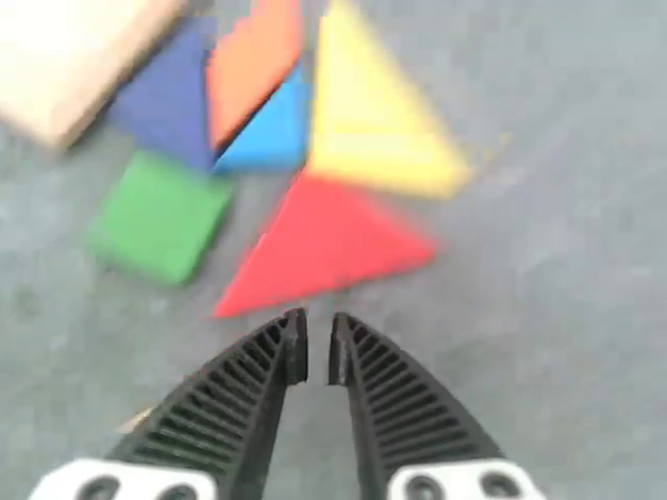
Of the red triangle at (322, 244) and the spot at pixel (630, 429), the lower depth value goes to the red triangle at (322, 244).
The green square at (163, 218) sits 15.9cm from the camera.
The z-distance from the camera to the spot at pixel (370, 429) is 8.6cm.
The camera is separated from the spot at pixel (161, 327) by 16.3cm.
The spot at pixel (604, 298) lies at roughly 22.3cm from the camera.
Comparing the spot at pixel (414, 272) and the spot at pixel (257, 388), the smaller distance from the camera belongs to the spot at pixel (257, 388).
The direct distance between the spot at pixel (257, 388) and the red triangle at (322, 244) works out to 8.7cm.
